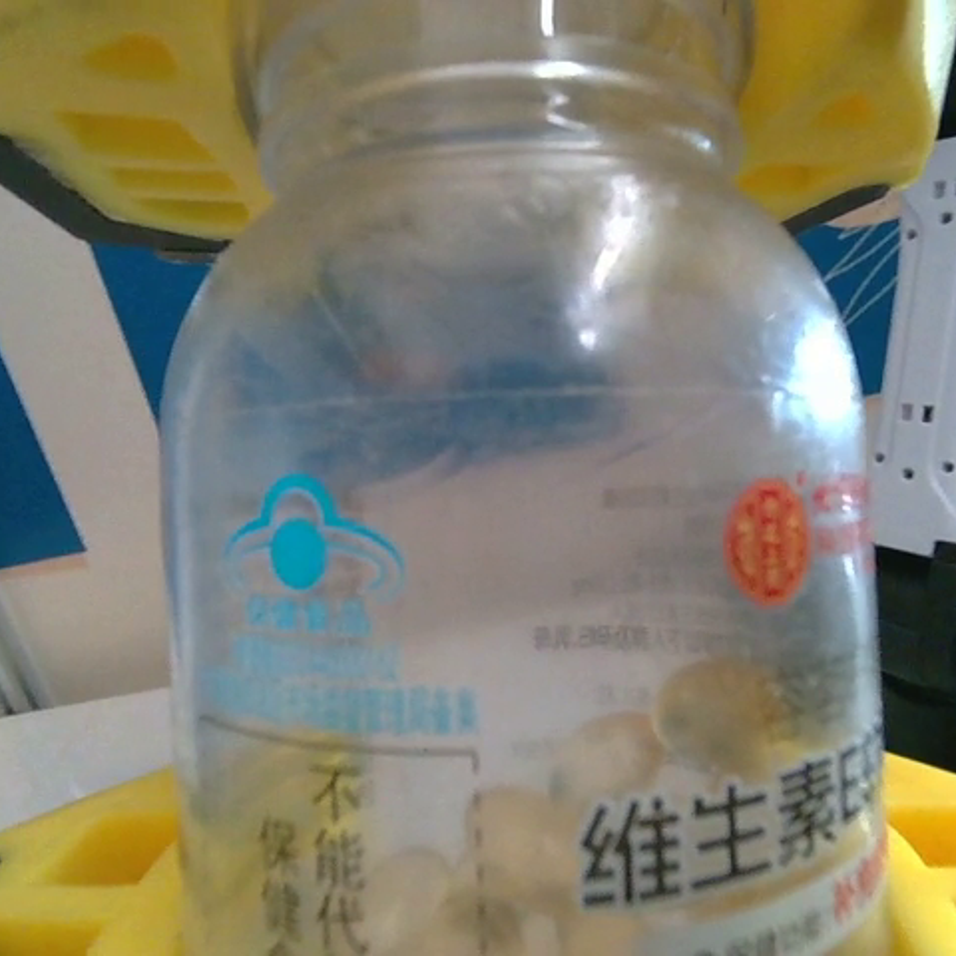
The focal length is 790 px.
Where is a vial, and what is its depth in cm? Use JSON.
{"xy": [532, 498], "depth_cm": 5.2}
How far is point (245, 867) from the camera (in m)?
0.054
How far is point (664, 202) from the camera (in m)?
0.058
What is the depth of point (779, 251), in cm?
6.2
